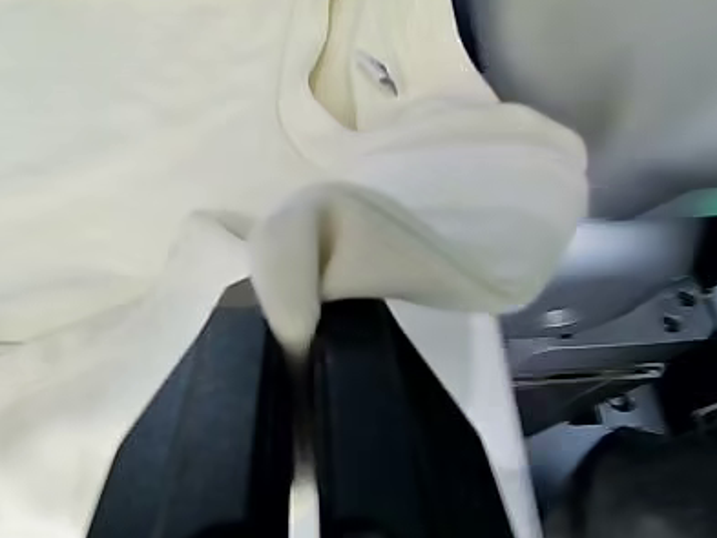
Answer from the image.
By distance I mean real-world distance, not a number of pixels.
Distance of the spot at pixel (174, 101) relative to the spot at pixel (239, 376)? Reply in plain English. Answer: I get 18.3 cm.
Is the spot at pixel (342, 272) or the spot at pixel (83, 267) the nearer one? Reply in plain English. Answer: Should be the spot at pixel (342, 272).
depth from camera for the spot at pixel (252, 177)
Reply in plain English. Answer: Around 19.6 cm.
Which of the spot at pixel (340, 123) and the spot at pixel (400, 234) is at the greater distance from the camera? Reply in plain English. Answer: The spot at pixel (340, 123) is further away.
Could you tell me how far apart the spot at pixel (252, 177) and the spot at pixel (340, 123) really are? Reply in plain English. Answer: It's about 3.8 cm.
